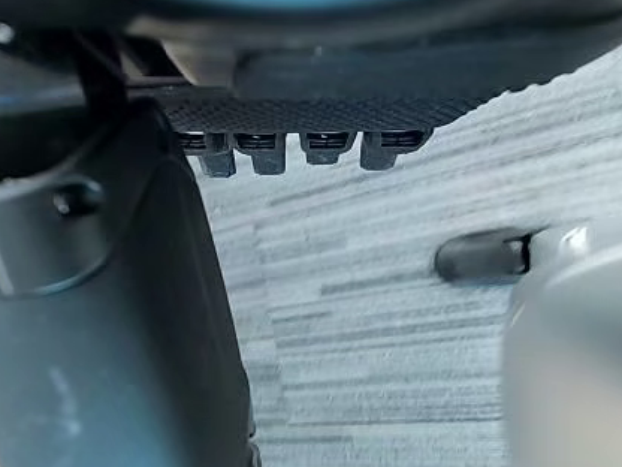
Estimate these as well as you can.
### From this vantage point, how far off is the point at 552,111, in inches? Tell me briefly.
I'd say 22.0 in.

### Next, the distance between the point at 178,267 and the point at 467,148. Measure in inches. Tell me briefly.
Around 23.1 in.

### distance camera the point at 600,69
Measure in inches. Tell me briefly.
That's 21.3 in.

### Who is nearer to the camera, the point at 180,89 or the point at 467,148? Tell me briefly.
The point at 180,89 is closest.

